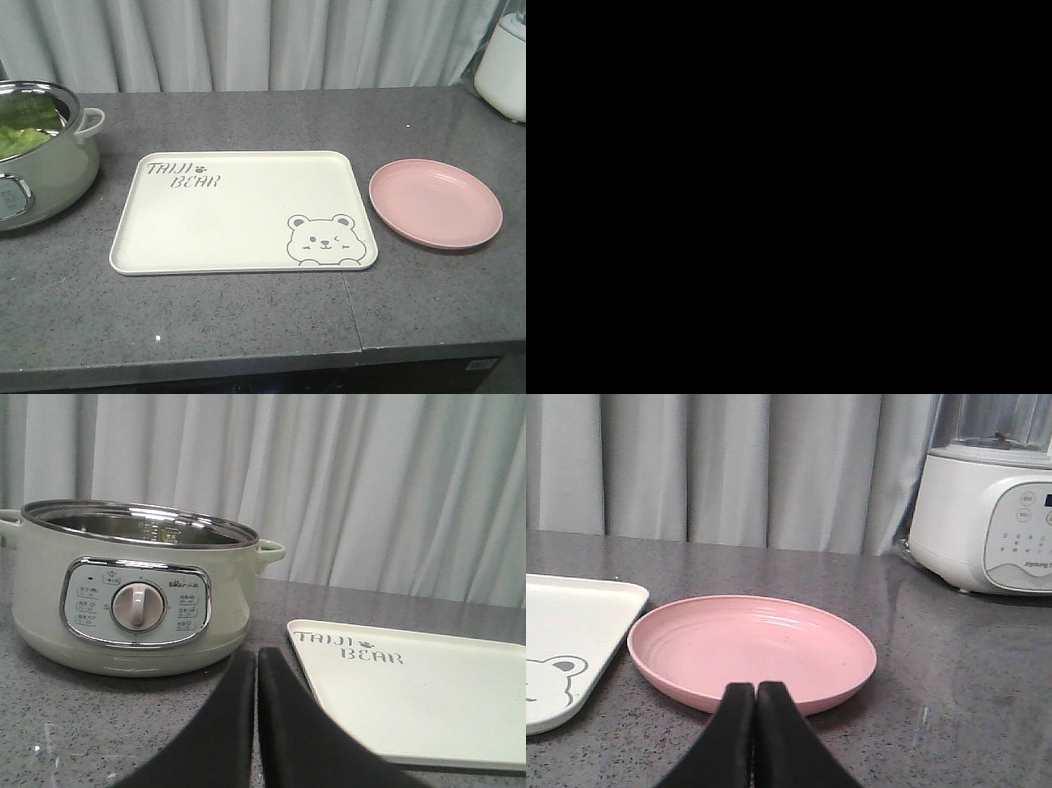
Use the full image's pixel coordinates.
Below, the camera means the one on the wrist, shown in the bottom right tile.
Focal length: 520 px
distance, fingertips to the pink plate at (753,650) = 0.33 metres.
